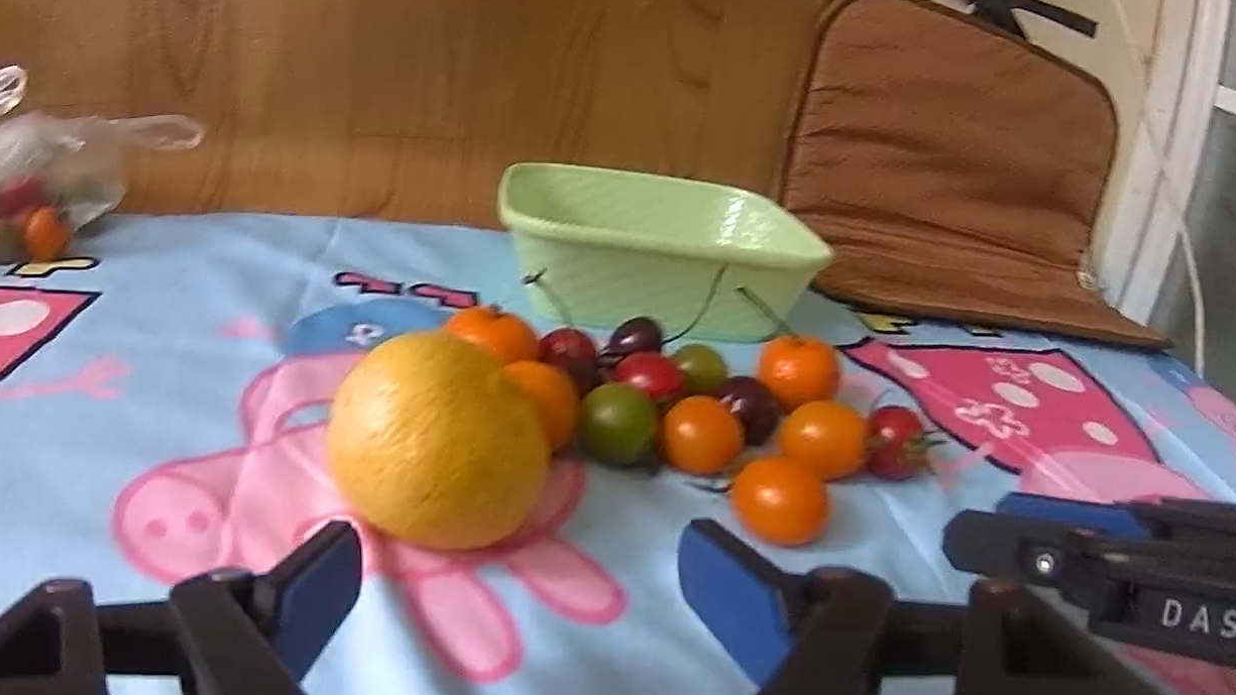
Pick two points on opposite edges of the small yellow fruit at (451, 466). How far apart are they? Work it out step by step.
Real span ≈ 6.6 cm
Opposite edges: (363, 358), (507, 536)
Apparent span = √((507 - 363)² + (536 - 358)²) = 229 px
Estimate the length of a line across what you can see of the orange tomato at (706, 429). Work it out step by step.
Real span ≈ 2.9 cm
Opposite edges: (672, 466), (726, 409)
Apparent span = √((726 - 672)² + (466 - 409)²) = 79 px
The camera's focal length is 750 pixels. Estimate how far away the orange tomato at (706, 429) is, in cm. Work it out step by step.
Distance from the camera = focal length · real span / apparent span = 750 · 2.9 / 79 = 27.5 cm
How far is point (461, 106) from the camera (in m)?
0.531
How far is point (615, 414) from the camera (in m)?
0.267
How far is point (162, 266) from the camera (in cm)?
39.4
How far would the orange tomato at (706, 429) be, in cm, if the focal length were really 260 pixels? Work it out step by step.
Distance from the camera = focal length · real span / apparent span = 260 · 2.9 / 79 = 9.5 cm
